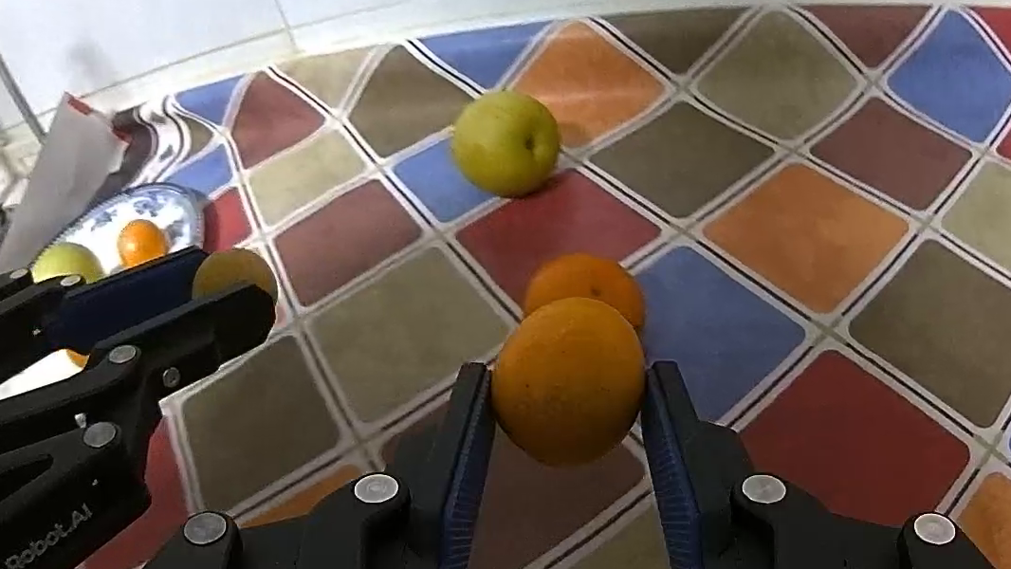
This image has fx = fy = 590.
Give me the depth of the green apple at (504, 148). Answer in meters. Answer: 0.250
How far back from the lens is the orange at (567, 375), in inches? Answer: 4.2
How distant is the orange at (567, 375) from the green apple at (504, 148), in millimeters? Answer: 157
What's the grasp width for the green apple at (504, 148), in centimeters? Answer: 4.9
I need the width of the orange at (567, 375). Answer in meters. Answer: 0.029
